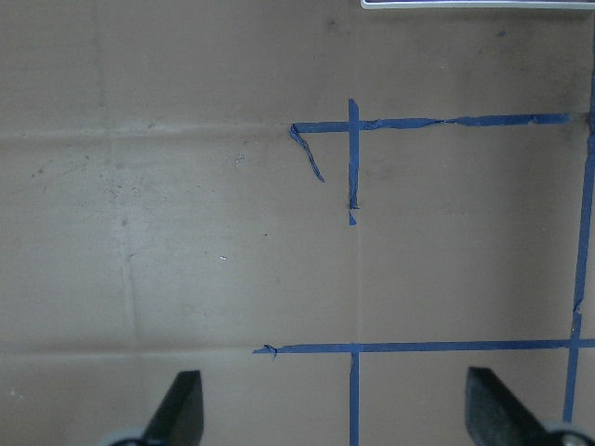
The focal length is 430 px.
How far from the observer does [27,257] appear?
0.47 m

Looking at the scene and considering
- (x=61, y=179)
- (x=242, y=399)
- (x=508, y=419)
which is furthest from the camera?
(x=242, y=399)

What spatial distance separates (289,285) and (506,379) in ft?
0.87

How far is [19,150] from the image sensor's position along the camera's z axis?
453mm

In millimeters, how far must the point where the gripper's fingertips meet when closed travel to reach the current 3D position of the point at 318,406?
368

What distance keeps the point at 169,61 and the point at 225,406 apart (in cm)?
38.2

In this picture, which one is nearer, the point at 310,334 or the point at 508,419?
the point at 508,419

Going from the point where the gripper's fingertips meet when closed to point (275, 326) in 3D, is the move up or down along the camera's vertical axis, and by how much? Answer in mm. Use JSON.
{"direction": "down", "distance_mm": 57}

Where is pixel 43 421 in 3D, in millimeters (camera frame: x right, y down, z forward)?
(-304, 236, 510)

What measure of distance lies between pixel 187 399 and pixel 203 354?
15.00 inches

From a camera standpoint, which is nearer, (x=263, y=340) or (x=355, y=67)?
(x=355, y=67)

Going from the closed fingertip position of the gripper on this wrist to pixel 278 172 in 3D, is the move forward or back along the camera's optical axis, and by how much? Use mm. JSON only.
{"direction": "forward", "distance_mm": 289}

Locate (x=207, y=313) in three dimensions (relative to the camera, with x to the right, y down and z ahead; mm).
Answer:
(-102, 100, 480)

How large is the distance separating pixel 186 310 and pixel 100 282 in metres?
0.10

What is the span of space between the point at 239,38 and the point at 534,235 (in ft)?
1.19

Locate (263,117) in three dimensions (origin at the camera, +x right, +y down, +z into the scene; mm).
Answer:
(-37, -107, 440)

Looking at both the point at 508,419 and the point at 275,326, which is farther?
the point at 275,326

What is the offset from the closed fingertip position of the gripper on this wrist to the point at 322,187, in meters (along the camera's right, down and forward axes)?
(0.012, -0.095, 0.291)

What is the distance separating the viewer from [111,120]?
17.50 inches

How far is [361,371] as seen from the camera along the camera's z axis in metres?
0.49

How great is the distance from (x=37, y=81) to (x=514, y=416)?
50.0 cm

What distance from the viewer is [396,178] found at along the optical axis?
447 mm

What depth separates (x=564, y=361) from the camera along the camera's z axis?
477mm

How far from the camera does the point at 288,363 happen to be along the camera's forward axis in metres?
0.49

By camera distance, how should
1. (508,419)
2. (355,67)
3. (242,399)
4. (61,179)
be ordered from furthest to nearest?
(242,399) → (61,179) → (355,67) → (508,419)

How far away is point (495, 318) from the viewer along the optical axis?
471 millimetres

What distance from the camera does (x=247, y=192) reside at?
45.4 cm
